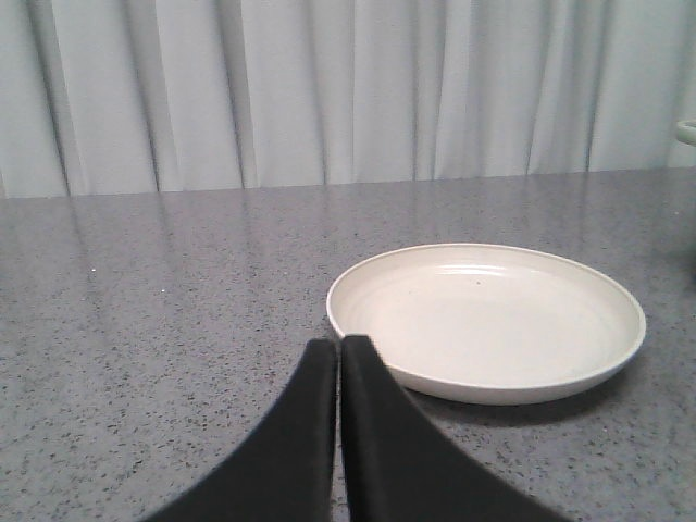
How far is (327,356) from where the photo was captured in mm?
104

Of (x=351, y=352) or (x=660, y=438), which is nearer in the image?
(x=351, y=352)

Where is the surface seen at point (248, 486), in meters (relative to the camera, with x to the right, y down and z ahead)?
(-0.010, 0.030, 0.065)

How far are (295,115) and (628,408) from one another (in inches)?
22.41

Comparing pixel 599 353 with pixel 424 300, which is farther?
pixel 424 300

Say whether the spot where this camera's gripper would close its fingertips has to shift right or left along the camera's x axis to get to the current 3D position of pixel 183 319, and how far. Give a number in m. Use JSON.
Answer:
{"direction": "left", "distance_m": 0.116}

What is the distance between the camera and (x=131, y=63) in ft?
2.399

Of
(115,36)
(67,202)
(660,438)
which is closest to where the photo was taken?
(660,438)

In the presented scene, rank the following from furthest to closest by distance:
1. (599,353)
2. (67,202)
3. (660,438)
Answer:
(67,202), (599,353), (660,438)

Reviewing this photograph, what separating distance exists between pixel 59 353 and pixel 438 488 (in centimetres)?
37.6

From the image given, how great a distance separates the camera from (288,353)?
0.358 meters

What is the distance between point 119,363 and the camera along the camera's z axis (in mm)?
361

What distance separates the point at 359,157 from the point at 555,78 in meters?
0.278

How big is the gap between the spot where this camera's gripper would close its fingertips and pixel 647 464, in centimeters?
21.0

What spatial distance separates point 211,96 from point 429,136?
307 millimetres

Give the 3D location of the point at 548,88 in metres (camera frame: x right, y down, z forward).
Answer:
(0.286, -0.202, 0.724)

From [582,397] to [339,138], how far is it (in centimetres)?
54.1

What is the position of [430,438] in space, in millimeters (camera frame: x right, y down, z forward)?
(14, 29, 78)

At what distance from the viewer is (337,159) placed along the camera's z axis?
78.1cm

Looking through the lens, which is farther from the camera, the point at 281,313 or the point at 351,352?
the point at 281,313

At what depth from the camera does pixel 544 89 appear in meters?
0.728

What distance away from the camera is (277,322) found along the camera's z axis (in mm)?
401

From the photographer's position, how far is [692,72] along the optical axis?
0.731 m

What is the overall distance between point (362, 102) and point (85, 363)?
0.505 metres

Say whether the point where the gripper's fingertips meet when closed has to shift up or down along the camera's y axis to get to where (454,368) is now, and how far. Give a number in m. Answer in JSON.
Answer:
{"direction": "down", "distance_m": 0.046}

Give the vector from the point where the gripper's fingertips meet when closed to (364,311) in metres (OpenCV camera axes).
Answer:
(0.022, 0.022, 0.266)

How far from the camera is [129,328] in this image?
0.406 m
